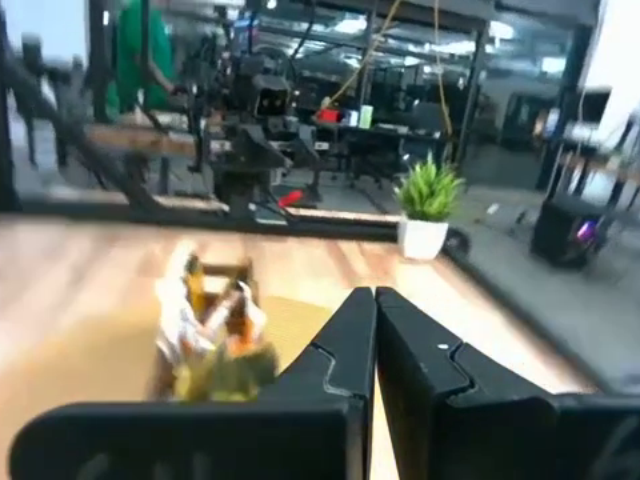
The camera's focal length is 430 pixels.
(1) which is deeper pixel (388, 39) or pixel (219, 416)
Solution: Pixel (388, 39).
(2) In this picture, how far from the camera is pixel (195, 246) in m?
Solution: 0.67 m.
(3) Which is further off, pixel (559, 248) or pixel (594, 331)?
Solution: Pixel (559, 248).
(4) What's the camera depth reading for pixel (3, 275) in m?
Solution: 0.51 m.
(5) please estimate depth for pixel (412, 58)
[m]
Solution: 4.06 m.
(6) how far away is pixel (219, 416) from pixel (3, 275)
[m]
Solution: 0.60 m.
